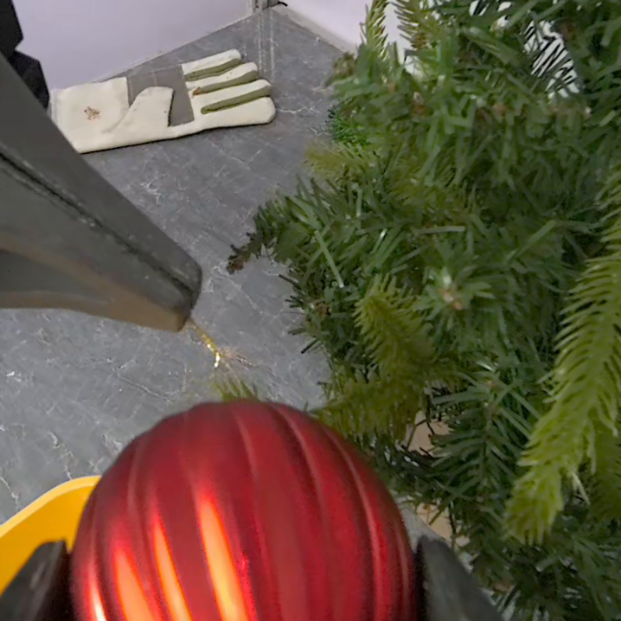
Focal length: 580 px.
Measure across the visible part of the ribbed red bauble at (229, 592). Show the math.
True size ≈ 4.7 cm
Edge pixels: (72, 592), (414, 592)
Size in the image = 414 − 72 = 342 px
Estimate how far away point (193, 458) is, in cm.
8.3
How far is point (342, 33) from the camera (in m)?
0.766
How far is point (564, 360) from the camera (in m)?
0.150
